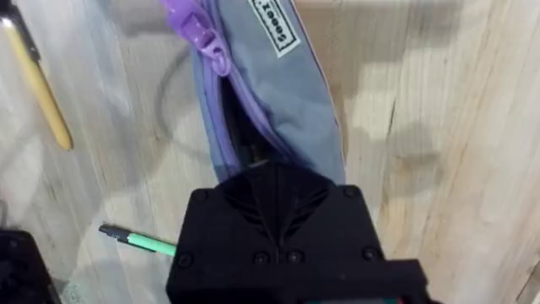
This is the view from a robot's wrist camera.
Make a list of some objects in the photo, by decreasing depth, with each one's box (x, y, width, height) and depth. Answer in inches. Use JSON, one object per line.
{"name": "green pen", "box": [99, 224, 77, 32], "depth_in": 13.0}
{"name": "yellow pen", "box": [0, 4, 73, 145], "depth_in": 10.2}
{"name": "gray purple pencil case", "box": [162, 0, 183, 184], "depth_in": 6.6}

